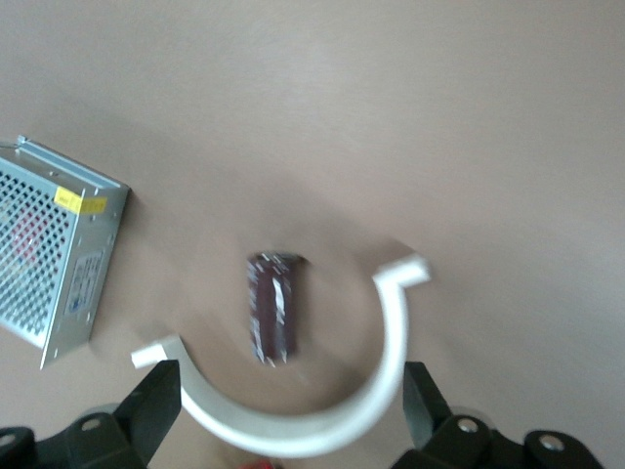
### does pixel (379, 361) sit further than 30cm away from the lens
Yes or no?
no

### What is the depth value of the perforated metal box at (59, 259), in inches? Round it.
9in

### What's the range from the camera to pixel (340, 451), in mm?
250mm

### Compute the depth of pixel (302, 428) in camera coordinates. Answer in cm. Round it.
25cm

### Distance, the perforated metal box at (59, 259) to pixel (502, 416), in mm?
285mm

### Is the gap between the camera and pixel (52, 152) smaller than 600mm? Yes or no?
yes

